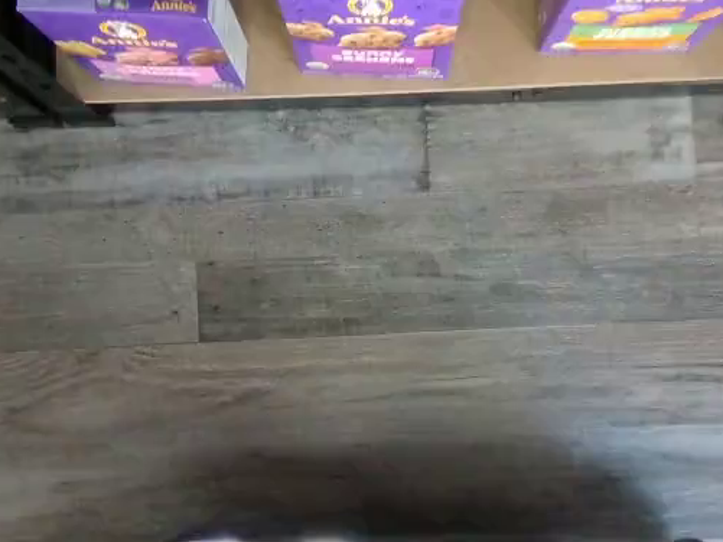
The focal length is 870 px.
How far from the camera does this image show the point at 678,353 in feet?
2.82

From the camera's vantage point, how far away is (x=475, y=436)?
855mm

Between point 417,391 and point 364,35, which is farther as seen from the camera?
point 417,391

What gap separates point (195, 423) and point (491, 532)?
1.021 ft

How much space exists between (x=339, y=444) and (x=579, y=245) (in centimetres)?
31.0

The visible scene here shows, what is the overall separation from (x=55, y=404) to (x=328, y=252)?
0.32 meters

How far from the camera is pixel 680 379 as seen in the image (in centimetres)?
85.6

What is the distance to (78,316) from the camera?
88.2 cm

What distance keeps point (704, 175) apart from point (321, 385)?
1.430ft

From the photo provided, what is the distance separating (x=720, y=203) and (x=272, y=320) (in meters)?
0.46

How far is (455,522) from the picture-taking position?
2.781ft

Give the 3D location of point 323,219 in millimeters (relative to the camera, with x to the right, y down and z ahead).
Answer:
(-38, -52, 883)

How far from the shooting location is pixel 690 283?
0.87 m

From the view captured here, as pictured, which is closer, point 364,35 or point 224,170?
point 364,35

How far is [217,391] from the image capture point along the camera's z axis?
2.854ft

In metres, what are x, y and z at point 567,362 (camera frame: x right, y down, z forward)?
(0.204, 0.090, 0.860)

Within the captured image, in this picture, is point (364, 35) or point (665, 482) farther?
point (665, 482)

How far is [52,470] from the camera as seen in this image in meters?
0.87

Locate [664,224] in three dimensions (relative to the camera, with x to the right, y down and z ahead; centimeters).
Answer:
(30.1, -4.6, 87.3)

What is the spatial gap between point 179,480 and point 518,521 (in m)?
0.34

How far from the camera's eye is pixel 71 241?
890 mm
